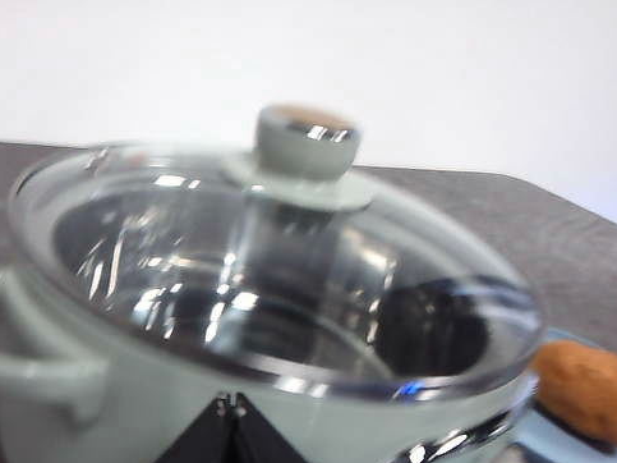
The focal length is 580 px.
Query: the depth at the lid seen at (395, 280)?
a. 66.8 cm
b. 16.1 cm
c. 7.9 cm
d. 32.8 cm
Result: d
